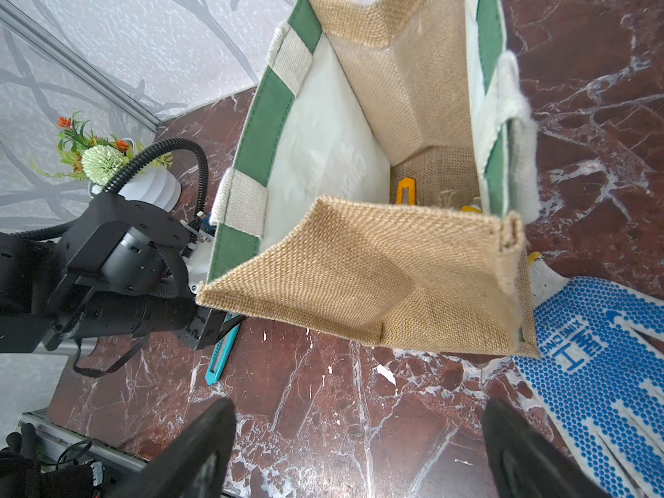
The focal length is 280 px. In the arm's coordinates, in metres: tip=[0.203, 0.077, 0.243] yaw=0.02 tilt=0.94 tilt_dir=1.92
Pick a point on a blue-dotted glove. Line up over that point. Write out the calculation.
Blue-dotted glove: at (627, 405)
Where the gripper would land: (449, 390)
Offset right in the picture ≈ 0.146 m
Offset up in the picture ≈ -0.009 m
Picture right, in the arm's axes = (cos(yaw), sin(yaw)) = (cos(0.02), sin(0.02)) = (1.000, 0.020)
Picture up, in the arm's axes = (-sin(yaw), cos(yaw)) = (-0.020, 1.000)
Move = offset right × picture right + offset up × picture up = 0.146 × (1.000, 0.020) + (-0.009) × (-0.020, 1.000) = (0.146, -0.006) m
Goal = tip + move = (0.203, 0.077) + (0.146, -0.006) = (0.349, 0.071) m
Length of the move = √(0.146² + (-0.006)²) = 0.146 m
Lined up to begin with (within 0.02 m)? 0.146 ≥ 0.02, so no
